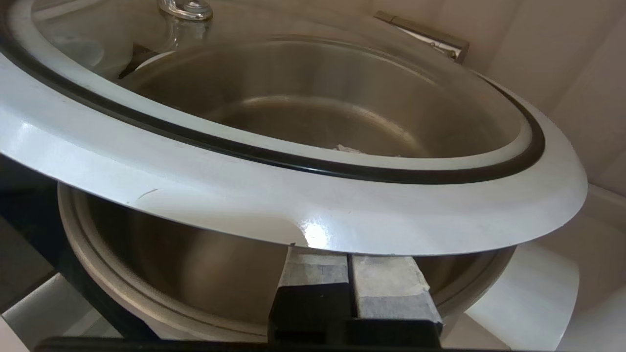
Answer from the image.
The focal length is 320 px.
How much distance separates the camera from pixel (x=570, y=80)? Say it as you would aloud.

thirty centimetres

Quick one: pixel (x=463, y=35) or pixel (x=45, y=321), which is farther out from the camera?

pixel (x=463, y=35)

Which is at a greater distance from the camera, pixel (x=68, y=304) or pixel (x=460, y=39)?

pixel (x=460, y=39)

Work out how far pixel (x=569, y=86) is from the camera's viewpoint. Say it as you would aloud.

thirty-one centimetres

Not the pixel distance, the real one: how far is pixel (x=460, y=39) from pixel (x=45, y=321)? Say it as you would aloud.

forty-five centimetres

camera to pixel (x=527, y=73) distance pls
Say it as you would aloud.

thirty-two centimetres

